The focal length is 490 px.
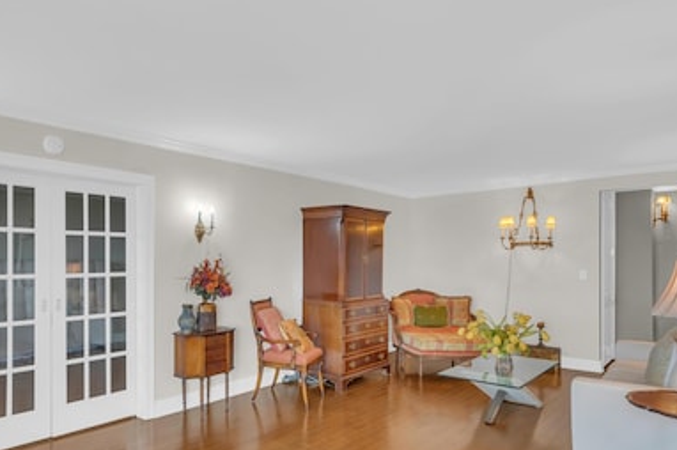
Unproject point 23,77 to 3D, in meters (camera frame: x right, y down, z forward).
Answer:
(-1.90, -0.89, 2.79)

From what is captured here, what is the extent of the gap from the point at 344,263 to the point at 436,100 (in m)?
2.38

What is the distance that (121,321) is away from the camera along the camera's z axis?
13.2ft

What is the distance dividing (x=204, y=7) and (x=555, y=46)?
5.92 ft

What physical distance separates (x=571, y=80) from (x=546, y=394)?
3410 millimetres

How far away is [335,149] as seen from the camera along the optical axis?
4.89 meters

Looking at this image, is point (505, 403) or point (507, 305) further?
point (507, 305)

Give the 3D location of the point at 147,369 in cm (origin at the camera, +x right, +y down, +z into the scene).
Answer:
(-168, 127, 403)

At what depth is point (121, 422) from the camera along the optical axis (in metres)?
3.89

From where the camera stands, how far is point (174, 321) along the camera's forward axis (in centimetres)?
426

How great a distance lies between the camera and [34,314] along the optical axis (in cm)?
341

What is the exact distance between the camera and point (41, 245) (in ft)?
11.4

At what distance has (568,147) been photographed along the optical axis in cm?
520

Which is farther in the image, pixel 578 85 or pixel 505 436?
pixel 505 436

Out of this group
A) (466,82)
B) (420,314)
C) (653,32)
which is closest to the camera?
(653,32)

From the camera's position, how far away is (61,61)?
2621 mm

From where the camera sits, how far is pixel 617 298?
763 cm

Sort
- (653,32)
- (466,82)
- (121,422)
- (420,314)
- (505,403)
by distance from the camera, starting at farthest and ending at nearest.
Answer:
(420,314), (505,403), (121,422), (466,82), (653,32)

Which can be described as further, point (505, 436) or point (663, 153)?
point (663, 153)

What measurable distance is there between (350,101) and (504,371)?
2.72 m

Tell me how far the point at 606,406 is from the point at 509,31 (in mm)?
2357

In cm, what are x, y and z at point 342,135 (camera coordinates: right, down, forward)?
(1, -76, 438)

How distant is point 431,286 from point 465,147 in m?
3.29
